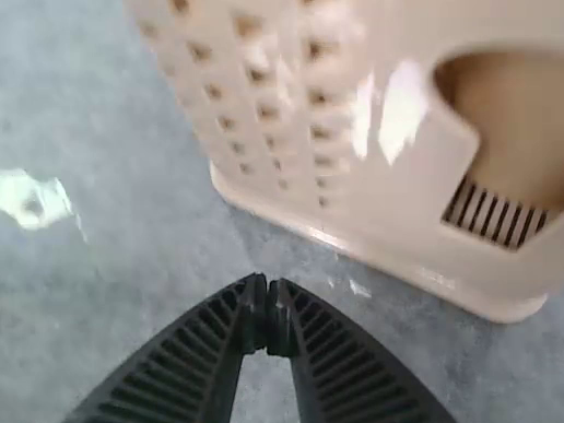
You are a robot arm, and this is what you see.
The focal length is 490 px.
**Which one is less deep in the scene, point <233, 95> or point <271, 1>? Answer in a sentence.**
In the depth comparison of point <233, 95> and point <271, 1>, the closer one is point <271, 1>.

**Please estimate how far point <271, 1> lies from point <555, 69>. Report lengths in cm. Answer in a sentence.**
The Euclidean distance from point <271, 1> to point <555, 69> measures 4.9 cm.

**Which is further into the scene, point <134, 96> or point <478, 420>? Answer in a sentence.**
Measured from the camera, the farther of point <134, 96> and point <478, 420> is point <134, 96>.

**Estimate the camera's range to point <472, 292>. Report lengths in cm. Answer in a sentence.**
Point <472, 292> appears at a camera distance of 17.6 cm.

